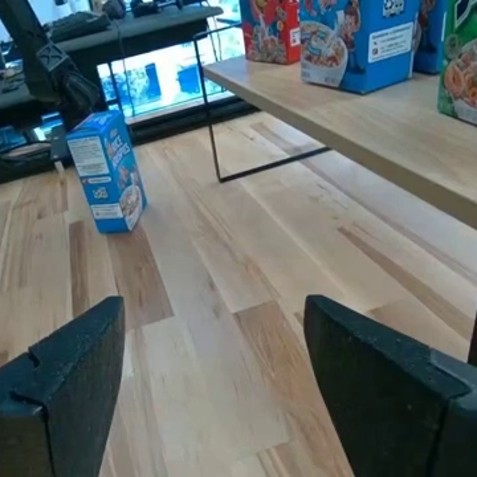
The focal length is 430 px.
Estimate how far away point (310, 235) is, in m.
0.427
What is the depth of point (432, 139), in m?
0.219
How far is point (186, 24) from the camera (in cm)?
108.6
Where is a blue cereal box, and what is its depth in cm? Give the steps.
Location: (98, 138)
Endpoints: (91, 115), (124, 231)
Apparent size = √((124 - 91)² + (231 - 115)²) = 121 px
Physical size ≈ 13.3 cm
Depth = focal length · physical size / apparent size = 430 · 13.3 / 121 = 47.3 cm
